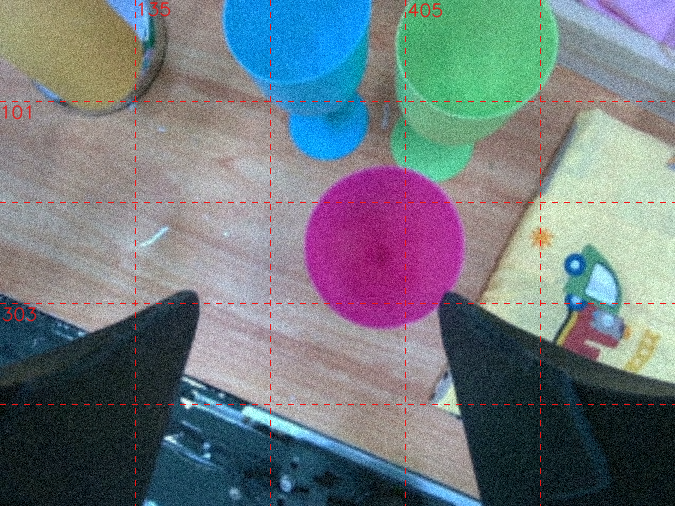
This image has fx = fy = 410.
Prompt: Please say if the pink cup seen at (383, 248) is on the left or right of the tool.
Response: right

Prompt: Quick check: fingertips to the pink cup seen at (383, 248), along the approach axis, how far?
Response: about 0.120 m

